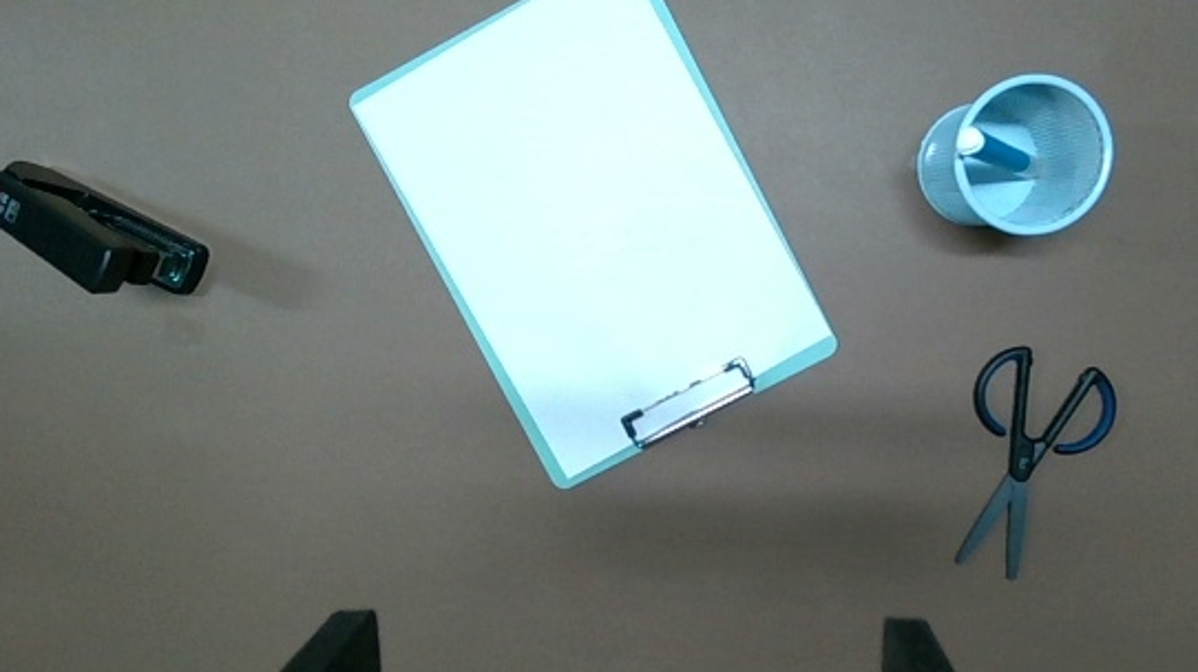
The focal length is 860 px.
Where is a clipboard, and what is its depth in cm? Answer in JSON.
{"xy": [560, 155], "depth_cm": 58.1}
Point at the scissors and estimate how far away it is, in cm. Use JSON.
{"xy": [1026, 449], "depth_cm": 58.9}
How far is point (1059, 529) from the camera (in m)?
0.598
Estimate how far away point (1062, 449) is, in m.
0.589
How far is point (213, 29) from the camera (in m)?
0.580
